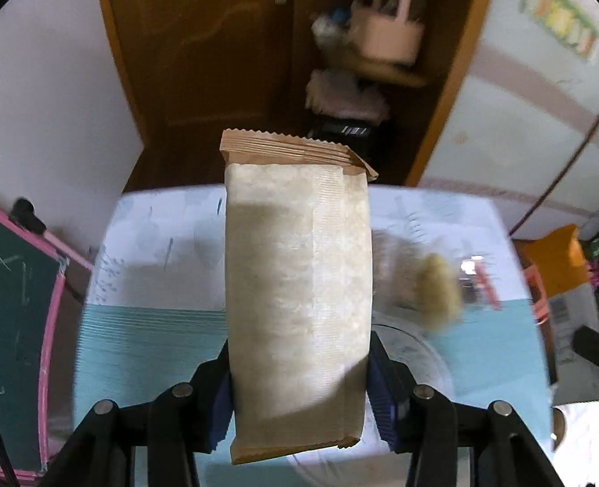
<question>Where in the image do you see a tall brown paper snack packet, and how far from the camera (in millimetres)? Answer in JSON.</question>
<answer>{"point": [299, 288], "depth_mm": 90}</answer>
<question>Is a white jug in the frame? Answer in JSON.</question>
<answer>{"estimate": false}</answer>
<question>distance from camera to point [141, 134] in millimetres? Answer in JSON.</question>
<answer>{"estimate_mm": 1309}</answer>
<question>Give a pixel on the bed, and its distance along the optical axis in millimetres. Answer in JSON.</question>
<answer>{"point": null, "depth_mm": null}</answer>
